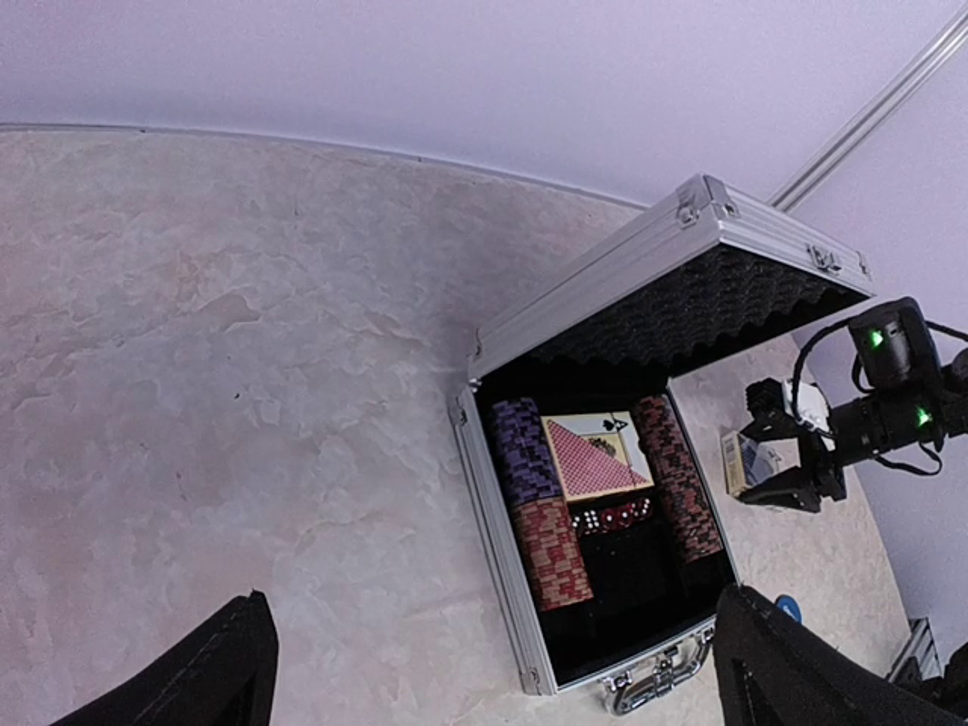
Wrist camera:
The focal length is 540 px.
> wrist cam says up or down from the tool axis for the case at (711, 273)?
up
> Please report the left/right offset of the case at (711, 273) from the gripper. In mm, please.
right by 115
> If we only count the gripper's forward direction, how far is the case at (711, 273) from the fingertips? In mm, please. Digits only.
186
